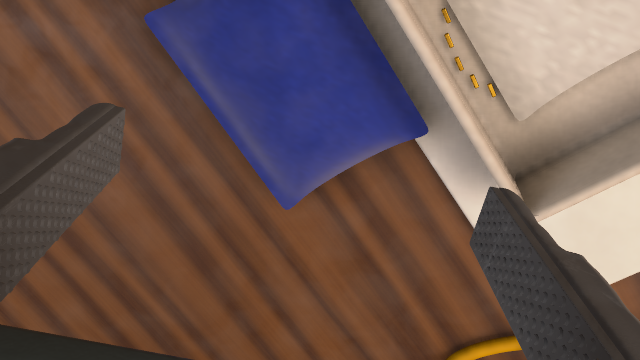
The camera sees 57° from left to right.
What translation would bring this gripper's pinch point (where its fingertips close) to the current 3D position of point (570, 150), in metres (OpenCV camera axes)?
(0.230, -0.026, 0.317)

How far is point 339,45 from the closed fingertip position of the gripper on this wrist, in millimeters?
299

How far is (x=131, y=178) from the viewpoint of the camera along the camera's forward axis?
607mm

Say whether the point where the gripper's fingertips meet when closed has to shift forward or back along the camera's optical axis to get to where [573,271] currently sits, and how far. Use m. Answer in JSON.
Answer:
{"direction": "back", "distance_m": 0.054}

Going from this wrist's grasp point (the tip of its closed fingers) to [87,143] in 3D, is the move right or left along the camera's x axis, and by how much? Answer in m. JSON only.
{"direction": "left", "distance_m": 0.061}

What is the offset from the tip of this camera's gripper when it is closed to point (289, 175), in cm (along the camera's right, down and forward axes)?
(-2.3, -0.4, 33.4)

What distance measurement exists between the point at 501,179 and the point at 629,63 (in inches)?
5.95

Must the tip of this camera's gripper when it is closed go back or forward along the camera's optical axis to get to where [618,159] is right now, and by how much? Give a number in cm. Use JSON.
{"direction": "forward", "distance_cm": 26.4}

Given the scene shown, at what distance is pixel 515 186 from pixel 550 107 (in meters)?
0.078

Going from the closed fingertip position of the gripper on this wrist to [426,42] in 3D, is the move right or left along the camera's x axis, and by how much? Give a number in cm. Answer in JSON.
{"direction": "right", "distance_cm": 8.4}

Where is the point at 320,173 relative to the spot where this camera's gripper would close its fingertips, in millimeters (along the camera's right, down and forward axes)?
(6, -5, 329)

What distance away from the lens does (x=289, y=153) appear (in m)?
0.524

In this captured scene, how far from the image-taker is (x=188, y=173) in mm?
598

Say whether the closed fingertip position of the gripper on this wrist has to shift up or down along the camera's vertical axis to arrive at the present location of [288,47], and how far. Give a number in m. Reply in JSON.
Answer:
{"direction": "up", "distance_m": 0.108}

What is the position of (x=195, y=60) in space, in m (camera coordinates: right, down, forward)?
(-0.108, -0.104, 0.507)

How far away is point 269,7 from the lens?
470 millimetres

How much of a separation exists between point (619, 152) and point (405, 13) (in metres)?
0.215

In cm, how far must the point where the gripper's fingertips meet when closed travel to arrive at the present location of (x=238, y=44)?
30.4

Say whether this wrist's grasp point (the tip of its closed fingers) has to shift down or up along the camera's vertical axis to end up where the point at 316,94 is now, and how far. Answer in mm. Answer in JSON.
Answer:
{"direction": "up", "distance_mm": 71}

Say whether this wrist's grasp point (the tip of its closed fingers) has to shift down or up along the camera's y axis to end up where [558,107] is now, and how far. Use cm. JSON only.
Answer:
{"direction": "up", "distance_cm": 6.3}
